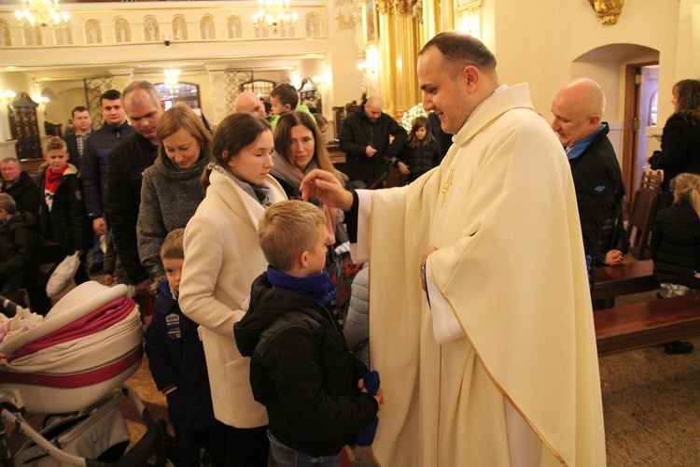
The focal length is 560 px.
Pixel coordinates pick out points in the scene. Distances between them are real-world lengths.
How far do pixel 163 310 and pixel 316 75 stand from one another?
16.3 metres

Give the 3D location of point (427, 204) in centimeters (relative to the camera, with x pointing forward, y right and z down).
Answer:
(205, 28, -11)

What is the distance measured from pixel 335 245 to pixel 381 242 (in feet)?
2.34

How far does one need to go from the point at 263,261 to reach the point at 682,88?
382 cm

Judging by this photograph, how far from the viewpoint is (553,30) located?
735 centimetres

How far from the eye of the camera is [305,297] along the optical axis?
1.60 metres

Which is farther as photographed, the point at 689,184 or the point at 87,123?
the point at 87,123

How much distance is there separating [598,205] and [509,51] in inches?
216

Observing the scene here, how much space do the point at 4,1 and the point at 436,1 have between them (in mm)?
12085

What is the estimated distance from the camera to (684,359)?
3.47m

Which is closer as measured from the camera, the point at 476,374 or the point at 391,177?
the point at 476,374

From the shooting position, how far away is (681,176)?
3.44 m

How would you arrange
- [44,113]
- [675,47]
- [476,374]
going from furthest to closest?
[44,113]
[675,47]
[476,374]

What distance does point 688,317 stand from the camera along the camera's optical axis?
2.93 m

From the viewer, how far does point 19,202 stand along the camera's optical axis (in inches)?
193

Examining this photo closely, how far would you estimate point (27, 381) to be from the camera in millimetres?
2023

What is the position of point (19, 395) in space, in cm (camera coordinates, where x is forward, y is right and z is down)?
(201, -118, 58)

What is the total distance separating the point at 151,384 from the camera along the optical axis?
3.49 m

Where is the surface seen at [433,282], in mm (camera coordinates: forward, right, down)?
(1670, 248, 145)

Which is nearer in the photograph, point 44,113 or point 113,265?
point 113,265

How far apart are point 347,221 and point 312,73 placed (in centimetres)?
1673

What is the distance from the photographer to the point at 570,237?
1.70 metres

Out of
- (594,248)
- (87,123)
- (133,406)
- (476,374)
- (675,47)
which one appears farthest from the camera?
(675,47)
